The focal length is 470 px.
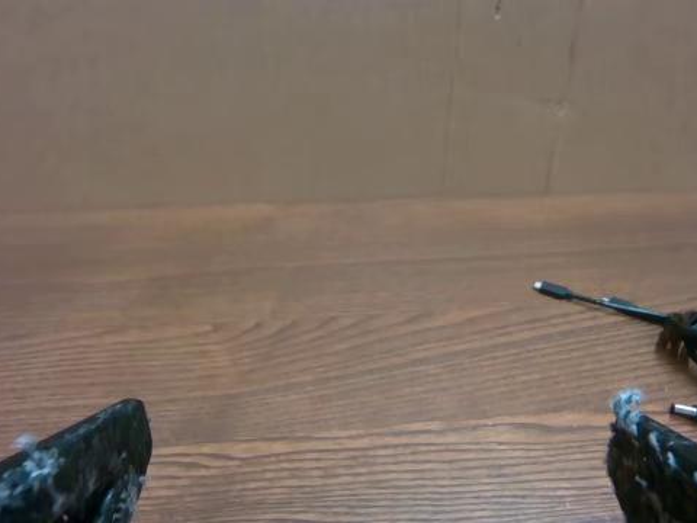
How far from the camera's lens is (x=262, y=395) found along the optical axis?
328 mm

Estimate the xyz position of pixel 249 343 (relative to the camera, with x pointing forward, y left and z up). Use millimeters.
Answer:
(378, 77, -64)

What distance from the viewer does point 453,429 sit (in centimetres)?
29.6

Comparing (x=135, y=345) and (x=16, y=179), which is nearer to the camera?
(x=135, y=345)

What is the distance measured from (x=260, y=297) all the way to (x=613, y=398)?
295mm

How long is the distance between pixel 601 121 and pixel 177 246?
0.541 meters

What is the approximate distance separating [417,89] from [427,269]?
232 mm

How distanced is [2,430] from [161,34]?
0.406 metres

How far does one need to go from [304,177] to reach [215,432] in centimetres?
36.6

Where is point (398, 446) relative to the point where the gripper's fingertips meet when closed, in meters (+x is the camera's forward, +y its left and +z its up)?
(0.191, -0.024, -0.079)

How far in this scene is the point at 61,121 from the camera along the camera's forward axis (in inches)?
21.86

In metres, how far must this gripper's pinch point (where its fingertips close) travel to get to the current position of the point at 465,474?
0.203

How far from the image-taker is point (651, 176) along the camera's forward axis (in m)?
0.624

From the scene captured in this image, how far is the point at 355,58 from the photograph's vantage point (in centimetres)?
53.9

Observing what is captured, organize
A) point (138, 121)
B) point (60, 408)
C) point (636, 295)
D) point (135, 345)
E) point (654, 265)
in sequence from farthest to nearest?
1. point (138, 121)
2. point (654, 265)
3. point (636, 295)
4. point (135, 345)
5. point (60, 408)

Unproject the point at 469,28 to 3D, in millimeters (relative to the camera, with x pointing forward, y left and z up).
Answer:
(529, -139, 267)

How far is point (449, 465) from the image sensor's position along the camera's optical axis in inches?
10.76

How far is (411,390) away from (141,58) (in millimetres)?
456

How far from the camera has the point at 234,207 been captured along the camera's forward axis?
61.1cm

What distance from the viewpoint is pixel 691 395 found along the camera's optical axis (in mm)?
308

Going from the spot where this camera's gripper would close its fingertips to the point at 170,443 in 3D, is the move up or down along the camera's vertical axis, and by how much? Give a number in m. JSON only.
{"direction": "down", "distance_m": 0.078}

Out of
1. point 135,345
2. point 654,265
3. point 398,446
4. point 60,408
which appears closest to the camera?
point 398,446

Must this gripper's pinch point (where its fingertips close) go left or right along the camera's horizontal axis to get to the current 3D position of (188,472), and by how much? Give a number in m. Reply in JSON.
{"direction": "left", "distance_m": 0.099}

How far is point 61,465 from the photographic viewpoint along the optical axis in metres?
0.073

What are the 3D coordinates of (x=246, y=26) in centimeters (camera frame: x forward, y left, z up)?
(51.9, 11.0, 25.4)

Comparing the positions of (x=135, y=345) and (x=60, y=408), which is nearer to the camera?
(x=60, y=408)

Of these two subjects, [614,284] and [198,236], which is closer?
[614,284]
